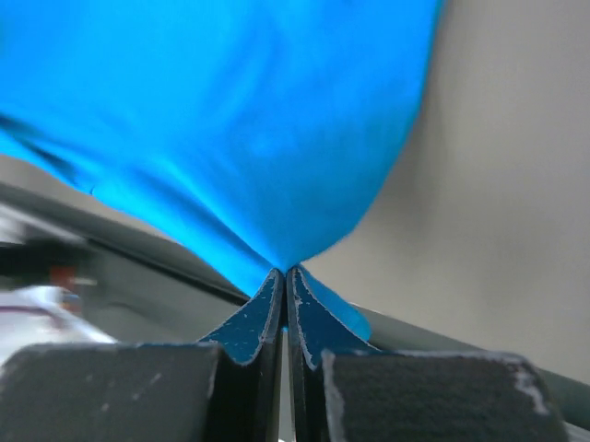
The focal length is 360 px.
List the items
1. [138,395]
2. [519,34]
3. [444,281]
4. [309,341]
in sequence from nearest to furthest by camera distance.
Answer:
1. [138,395]
2. [309,341]
3. [519,34]
4. [444,281]

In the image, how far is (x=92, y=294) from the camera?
0.47m

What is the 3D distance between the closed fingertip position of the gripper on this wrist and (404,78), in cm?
14.4

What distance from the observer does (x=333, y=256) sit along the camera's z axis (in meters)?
0.30

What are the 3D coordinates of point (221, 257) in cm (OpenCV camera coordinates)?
(-3.8, 1.7, 18.6)

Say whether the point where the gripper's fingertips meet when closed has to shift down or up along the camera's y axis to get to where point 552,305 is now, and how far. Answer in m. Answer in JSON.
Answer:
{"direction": "down", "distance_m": 0.031}

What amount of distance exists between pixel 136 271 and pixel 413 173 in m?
0.33

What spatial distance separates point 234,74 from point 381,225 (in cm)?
14.9

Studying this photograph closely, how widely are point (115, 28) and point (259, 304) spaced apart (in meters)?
0.27

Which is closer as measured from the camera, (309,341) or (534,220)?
(309,341)

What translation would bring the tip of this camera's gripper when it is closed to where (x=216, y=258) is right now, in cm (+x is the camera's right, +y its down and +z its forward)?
(-3.7, -0.2, 3.9)

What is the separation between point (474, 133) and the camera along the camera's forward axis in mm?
233

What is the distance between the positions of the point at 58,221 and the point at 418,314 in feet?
1.63

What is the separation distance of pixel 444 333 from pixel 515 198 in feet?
0.35

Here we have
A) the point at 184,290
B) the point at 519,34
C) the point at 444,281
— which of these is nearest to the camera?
the point at 519,34

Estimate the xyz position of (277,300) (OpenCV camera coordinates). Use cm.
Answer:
(-0.5, 2.2, 10.4)

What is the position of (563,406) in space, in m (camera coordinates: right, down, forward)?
(0.180, 0.122, 0.239)

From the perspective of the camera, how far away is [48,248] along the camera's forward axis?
483 mm

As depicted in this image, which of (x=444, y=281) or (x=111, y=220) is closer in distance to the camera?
(x=444, y=281)

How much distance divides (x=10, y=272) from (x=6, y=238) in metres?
0.19

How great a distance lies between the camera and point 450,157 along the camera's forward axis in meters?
0.24

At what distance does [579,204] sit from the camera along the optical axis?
21.2 cm

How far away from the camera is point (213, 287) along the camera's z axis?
375 mm

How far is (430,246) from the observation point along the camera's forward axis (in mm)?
258

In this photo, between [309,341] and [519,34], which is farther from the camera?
[519,34]

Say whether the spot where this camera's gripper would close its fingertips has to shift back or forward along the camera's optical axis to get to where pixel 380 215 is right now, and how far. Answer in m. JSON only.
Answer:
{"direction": "forward", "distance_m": 0.123}

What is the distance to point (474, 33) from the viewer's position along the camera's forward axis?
0.22 metres
